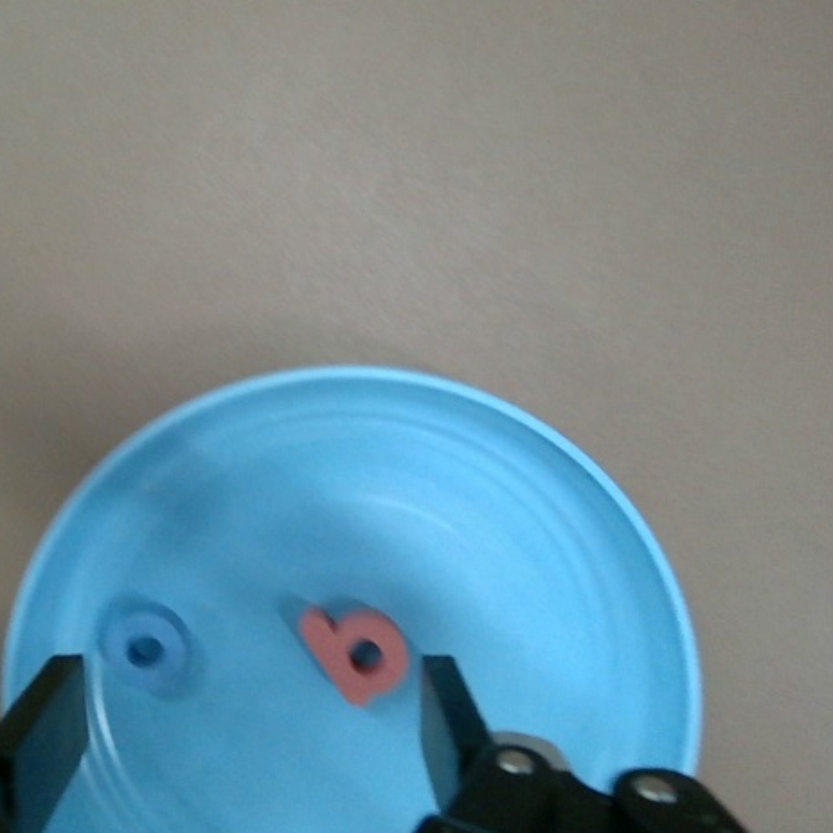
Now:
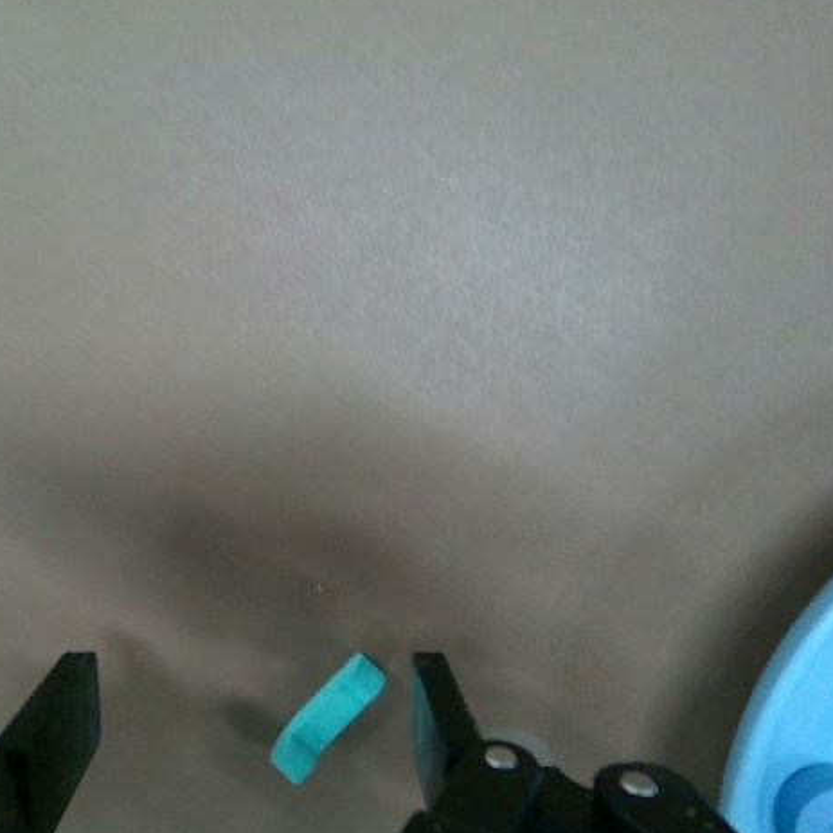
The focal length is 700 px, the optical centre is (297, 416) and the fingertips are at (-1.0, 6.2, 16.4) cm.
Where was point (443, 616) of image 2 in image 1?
out of view
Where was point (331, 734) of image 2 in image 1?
out of view
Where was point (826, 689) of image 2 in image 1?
[134, 534]
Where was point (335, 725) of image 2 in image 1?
out of view
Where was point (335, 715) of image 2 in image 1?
out of view
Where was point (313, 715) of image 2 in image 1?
out of view
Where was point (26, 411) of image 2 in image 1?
out of view
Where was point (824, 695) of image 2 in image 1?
[133, 538]
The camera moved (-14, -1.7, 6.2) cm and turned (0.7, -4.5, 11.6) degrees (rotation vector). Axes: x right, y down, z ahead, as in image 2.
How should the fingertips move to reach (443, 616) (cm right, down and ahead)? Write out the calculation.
Same point in image 1: out of view, so can't triangulate
Depth by eye ≈ 16.9 cm
Right of the camera = (x - centre x) × depth / focal length = (443 - 297) × 16.9 / 700 = 3.5 cm
Down from the camera = (y - centre y) × depth / focal length = (616 - 416) × 16.9 / 700 = 4.8 cm
Offset = (right, down, depth) - fingertips = (3.5, 4.8, 16.9) - (-1.0, 6.2, 16.4) = (4.5, -1.4, 0.5) cm
Between the fingers? maybe
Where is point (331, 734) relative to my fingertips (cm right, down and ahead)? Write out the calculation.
Same point in image 1: out of view, so can't triangulate
Depth by eye ≈ 16.6 cm
Right of the camera = (x - centre x) × depth / focal length = (331 - 297) × 16.6 / 700 = 0.8 cm
Down from the camera = (y - centre y) × depth / focal length = (734 - 416) × 16.6 / 700 = 7.5 cm
Offset = (right, down, depth) - fingertips = (0.8, 7.5, 16.6) - (-1.0, 6.2, 16.4) = (1.8, 1.3, 0.2) cm
Between the fingers? maybe
